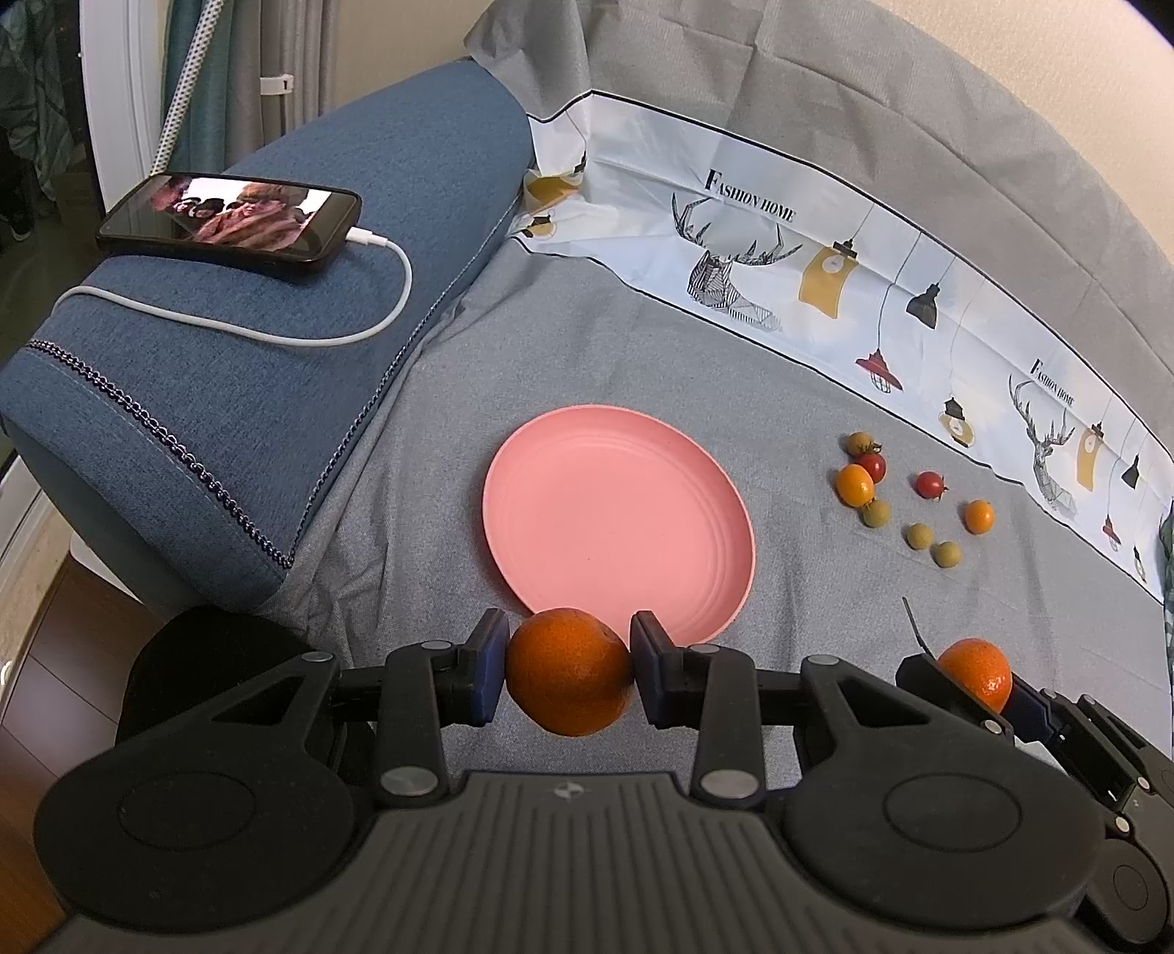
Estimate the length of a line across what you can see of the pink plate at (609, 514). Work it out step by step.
Actual size ≈ 19.6 cm
Edge pixels: (486, 479), (754, 567)
Size in pixels = √((754 - 486)² + (567 - 479)²) = 282 px
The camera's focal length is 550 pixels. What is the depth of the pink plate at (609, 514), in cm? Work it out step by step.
Depth = focal length × actual size / size in pixels = 550 × 19.6 / 282 = 38.2 cm
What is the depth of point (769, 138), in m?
0.53
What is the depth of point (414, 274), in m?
0.35
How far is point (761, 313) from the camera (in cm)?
59.7
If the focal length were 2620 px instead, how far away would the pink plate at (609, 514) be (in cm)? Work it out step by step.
Depth = focal length × actual size / size in pixels = 2620 × 19.6 / 282 = 182.1 cm
